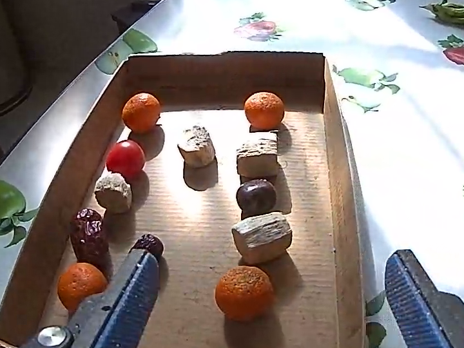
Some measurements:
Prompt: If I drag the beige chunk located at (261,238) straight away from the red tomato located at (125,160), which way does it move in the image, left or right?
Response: Right

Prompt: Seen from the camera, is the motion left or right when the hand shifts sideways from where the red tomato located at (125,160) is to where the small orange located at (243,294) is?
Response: Right

